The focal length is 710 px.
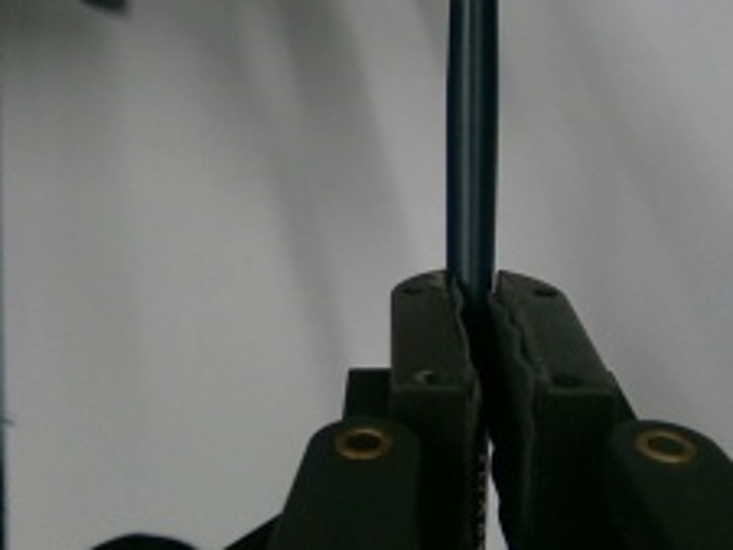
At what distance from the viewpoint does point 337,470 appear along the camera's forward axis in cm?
6.8

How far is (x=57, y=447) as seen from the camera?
205mm

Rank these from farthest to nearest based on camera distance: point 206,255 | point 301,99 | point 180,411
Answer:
point 301,99 → point 206,255 → point 180,411

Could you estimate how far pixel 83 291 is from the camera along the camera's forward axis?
0.227 meters

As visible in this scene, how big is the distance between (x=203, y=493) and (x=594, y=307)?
0.120m

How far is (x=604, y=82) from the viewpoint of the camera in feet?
0.759

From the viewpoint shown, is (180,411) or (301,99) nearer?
(180,411)

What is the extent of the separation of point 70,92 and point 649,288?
214mm

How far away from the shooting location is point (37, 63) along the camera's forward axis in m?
0.275

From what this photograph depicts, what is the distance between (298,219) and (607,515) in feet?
0.550

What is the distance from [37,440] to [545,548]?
17.5cm

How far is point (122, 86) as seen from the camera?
26.4 cm

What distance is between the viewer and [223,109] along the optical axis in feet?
0.824

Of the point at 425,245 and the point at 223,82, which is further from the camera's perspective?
the point at 223,82

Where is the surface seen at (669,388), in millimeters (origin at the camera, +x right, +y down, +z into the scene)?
(81, 30, 184)

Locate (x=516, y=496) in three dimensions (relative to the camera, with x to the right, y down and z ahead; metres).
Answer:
(0.017, 0.025, 0.078)

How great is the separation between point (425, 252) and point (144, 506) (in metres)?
0.106

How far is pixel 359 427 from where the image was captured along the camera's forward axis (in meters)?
0.074

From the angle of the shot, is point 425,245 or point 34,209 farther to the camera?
point 34,209

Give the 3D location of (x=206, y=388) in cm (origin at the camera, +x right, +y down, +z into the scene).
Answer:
(-4.6, 3.3, 20.6)

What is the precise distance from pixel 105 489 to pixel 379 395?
5.57 inches

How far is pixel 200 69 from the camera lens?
0.261 meters

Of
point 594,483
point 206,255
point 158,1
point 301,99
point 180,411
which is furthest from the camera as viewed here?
point 158,1
